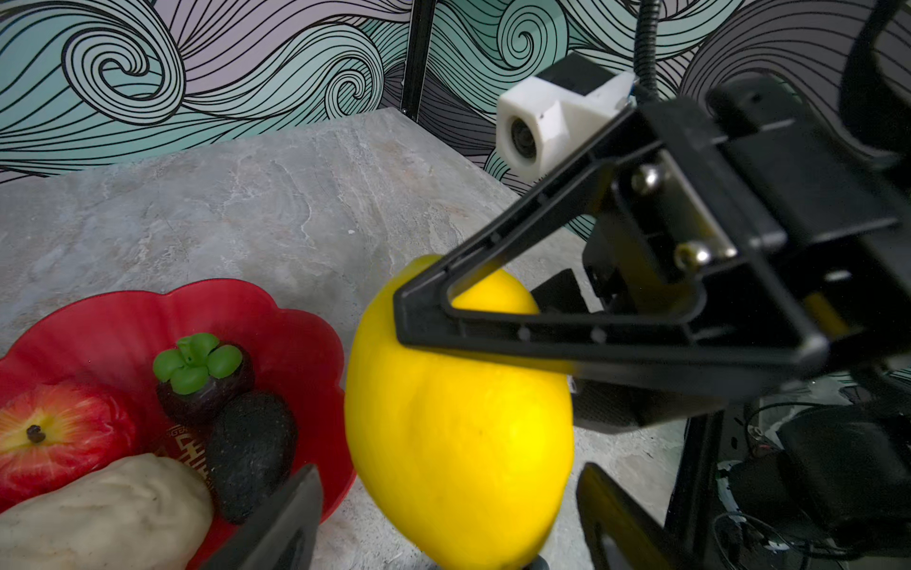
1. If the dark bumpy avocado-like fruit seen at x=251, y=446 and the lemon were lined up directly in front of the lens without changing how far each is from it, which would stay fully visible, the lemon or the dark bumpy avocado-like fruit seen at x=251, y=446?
the lemon
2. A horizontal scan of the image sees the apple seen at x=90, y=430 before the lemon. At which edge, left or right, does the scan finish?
right
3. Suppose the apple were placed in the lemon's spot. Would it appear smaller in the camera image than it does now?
no
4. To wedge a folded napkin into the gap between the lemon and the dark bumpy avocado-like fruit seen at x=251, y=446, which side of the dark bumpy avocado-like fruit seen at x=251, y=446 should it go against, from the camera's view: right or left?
right
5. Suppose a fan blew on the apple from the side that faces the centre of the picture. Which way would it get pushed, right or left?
left
